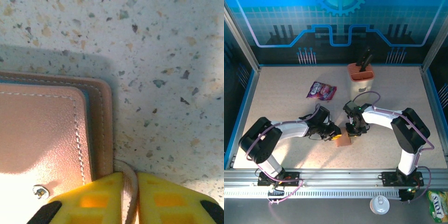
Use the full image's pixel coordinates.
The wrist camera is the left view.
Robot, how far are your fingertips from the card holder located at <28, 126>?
Approximately 5.5 cm.

